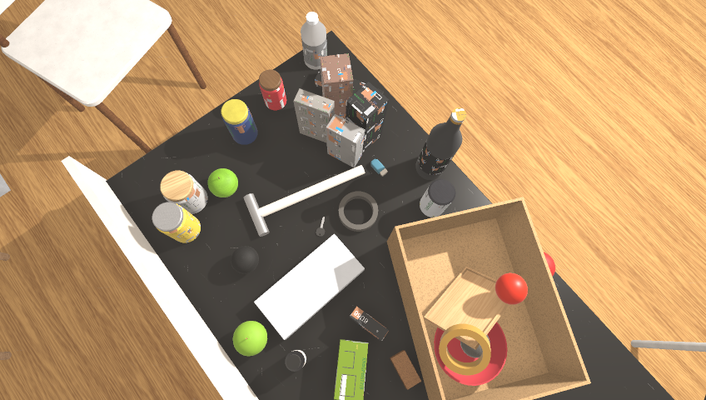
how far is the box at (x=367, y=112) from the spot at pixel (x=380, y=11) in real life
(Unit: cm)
134.0 cm
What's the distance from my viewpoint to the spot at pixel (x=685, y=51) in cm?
211.2 cm
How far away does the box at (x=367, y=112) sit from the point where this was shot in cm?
99.9 cm
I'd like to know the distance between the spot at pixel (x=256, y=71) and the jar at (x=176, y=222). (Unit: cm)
122.2 cm
